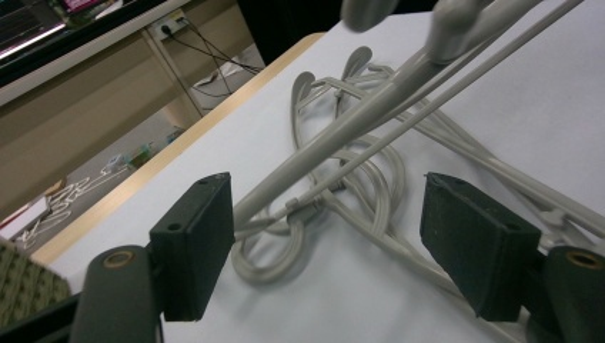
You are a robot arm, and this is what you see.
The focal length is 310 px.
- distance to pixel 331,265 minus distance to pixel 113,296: 6.6 inches.
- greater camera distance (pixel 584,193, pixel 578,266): Pixel 584,193.
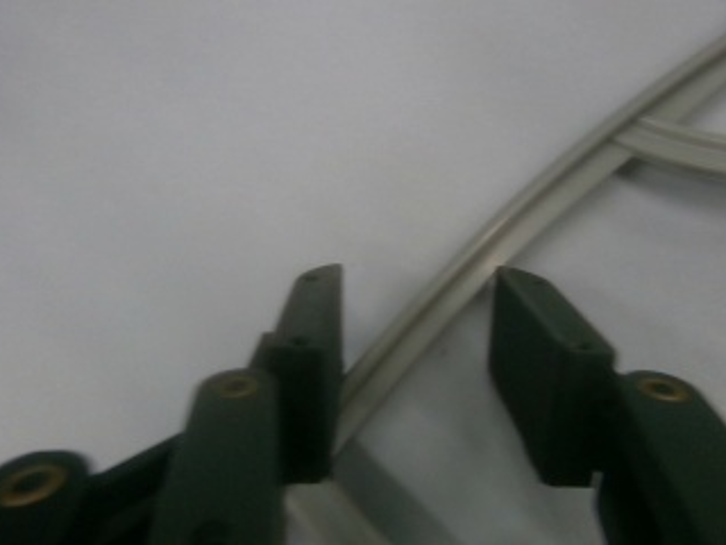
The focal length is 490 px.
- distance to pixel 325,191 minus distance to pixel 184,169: -1.2 inches.
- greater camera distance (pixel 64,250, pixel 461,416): Pixel 64,250.
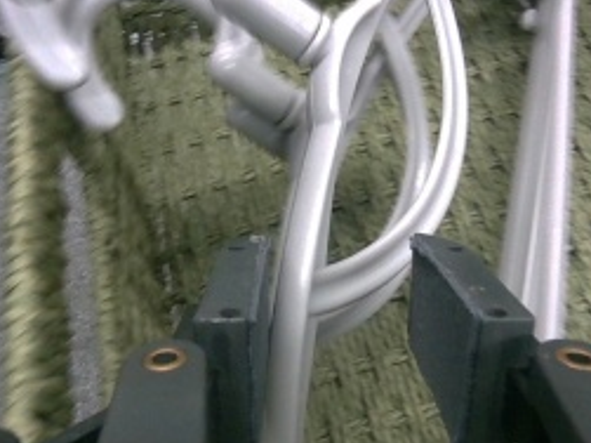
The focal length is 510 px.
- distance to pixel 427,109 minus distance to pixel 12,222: 5.6 inches.
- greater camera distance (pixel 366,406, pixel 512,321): Pixel 366,406.
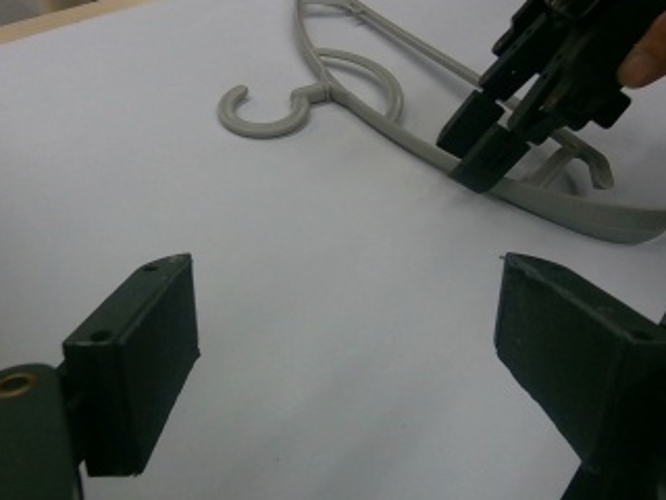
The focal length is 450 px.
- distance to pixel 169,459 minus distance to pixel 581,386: 3.5 inches.
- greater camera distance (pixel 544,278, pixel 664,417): Pixel 544,278.
